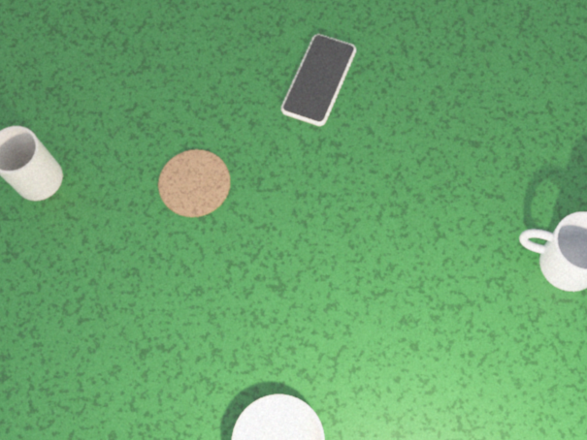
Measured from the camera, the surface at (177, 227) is one hundred sixteen centimetres away.
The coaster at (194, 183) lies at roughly one hundred eighteen centimetres from the camera.
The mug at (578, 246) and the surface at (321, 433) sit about forty-two centimetres from each other.
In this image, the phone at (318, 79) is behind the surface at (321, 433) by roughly nineteen centimetres.
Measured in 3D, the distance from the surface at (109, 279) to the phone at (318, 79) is forty-one centimetres.
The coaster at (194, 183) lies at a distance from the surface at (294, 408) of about thirty-five centimetres.
